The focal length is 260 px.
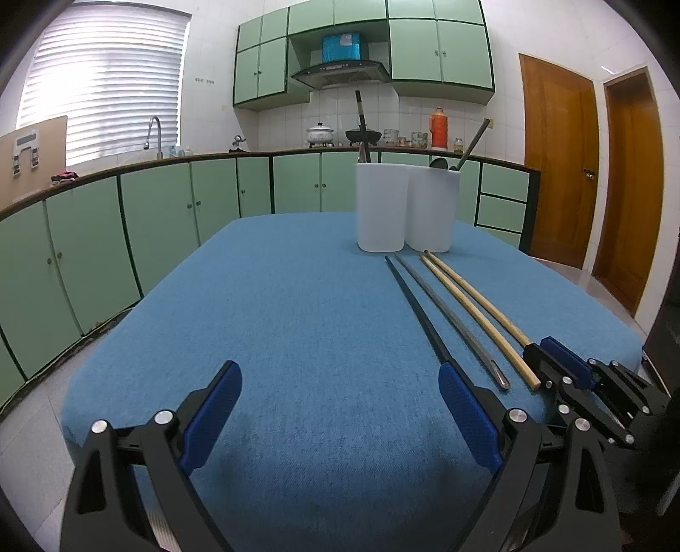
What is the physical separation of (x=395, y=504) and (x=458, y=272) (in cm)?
27.1

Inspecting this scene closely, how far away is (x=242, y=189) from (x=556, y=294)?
6.496 feet

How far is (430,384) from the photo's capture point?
0.143m

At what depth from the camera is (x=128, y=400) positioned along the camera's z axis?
0.114m

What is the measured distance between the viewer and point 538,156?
5.226ft

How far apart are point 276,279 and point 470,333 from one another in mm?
199

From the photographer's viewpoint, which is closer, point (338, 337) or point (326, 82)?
point (338, 337)

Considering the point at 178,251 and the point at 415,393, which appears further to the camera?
the point at 178,251

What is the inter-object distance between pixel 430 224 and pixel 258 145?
9.238 feet

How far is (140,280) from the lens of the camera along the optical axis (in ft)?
3.677

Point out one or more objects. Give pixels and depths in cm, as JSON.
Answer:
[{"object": "holder", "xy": [400, 208], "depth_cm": 33.5}, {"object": "chopsticks", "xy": [457, 324], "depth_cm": 19.3}]

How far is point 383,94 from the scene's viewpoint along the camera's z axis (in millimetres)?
1873

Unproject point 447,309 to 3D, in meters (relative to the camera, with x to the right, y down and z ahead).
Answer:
(0.092, 0.018, 0.212)

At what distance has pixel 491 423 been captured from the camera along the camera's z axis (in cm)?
6.6

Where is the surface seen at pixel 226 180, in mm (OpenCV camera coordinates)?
(-790, -755, 1582)

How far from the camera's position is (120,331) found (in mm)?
174

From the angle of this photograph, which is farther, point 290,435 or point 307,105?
point 307,105

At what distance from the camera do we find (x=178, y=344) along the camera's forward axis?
17.0 centimetres
